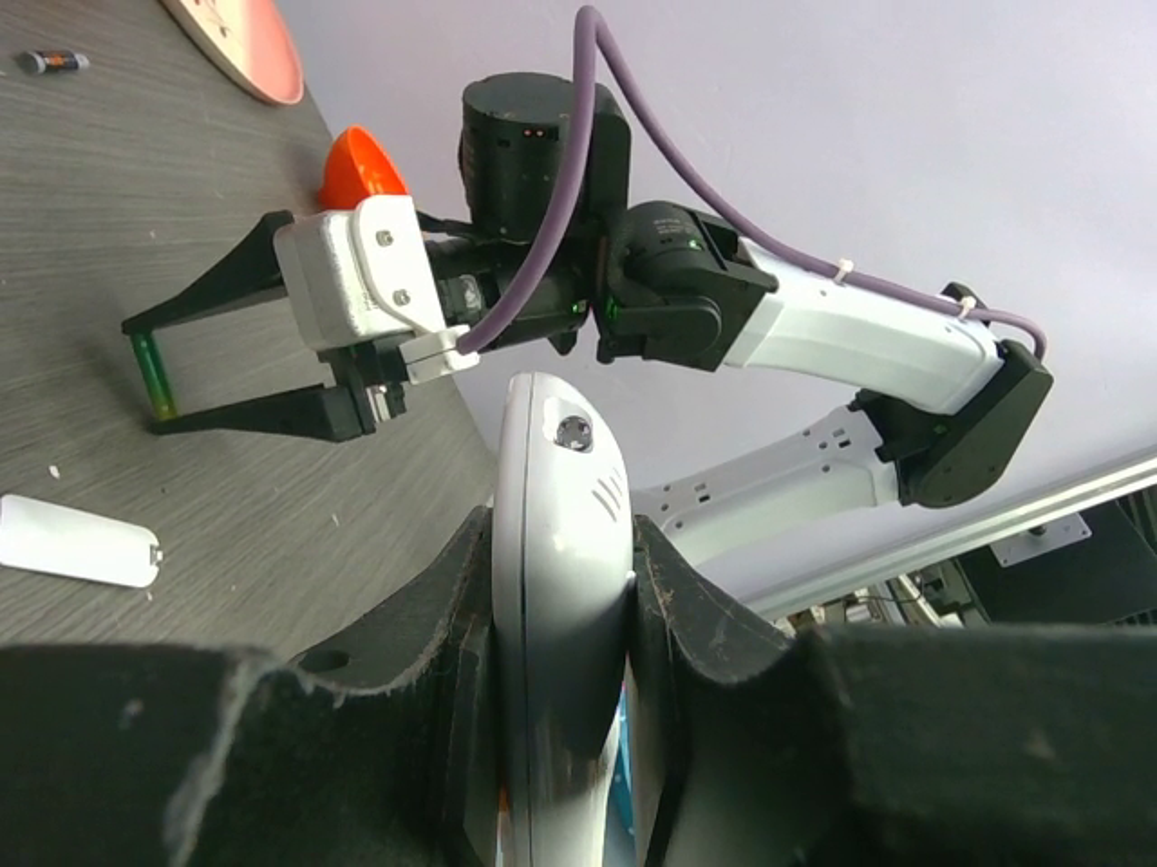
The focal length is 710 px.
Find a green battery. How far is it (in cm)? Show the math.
Pixel: (147, 353)
Endpoints: (140, 335), (168, 417)
Span in pixels = sqrt((168 - 140)^2 + (417 - 335)^2) = 87 px
Actual span: about 4.0 cm
Depth = focal length * actual span / span in pixels = 710 * 4.0 / 87 = 32.6 cm
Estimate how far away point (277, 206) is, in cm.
54.7
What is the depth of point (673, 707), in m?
0.067
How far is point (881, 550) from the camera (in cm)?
84.9
